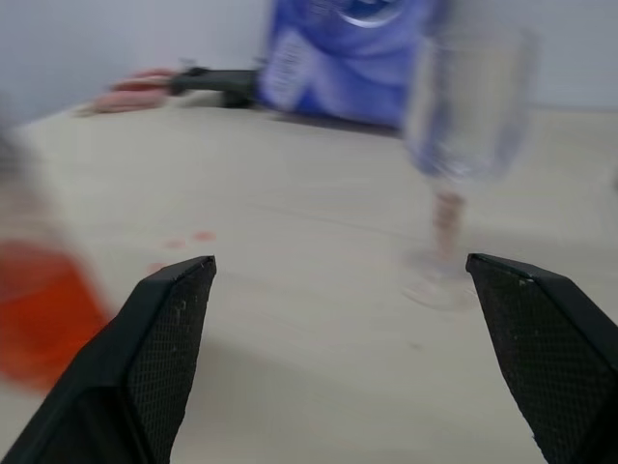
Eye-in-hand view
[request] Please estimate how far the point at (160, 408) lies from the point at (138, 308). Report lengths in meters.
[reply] 0.018 meters.
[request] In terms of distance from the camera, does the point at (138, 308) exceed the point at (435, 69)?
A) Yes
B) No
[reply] B
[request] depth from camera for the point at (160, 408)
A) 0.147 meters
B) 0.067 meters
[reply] B
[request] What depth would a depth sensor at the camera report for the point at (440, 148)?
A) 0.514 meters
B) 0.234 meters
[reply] B
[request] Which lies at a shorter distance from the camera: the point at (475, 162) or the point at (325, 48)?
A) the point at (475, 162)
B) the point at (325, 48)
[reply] A
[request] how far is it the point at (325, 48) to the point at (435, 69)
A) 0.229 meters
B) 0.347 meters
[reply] B
